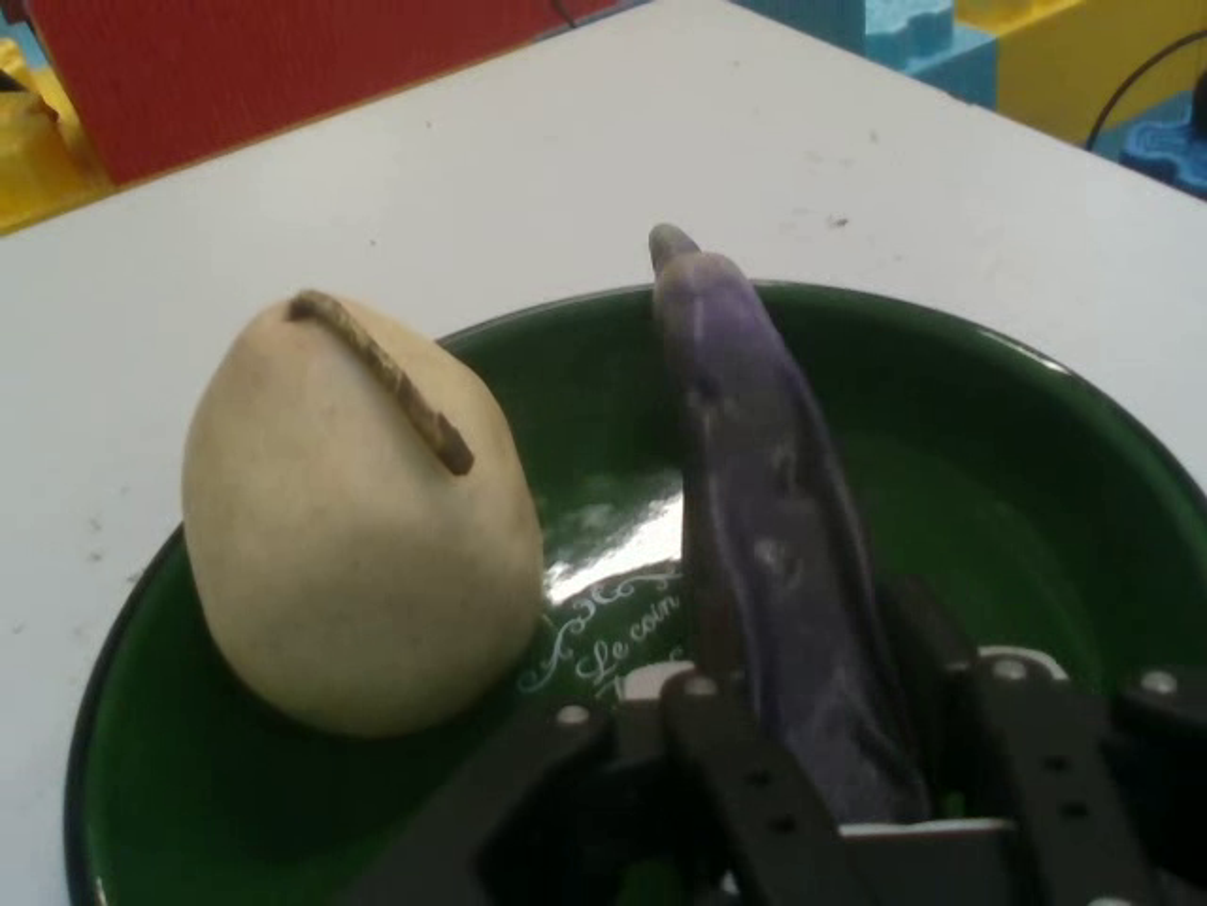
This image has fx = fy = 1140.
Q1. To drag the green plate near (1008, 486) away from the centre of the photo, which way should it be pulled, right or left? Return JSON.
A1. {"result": "right"}

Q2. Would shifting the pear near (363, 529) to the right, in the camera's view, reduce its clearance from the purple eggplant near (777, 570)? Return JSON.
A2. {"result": "yes"}

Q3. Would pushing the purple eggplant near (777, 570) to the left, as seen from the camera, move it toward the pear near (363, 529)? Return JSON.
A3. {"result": "yes"}

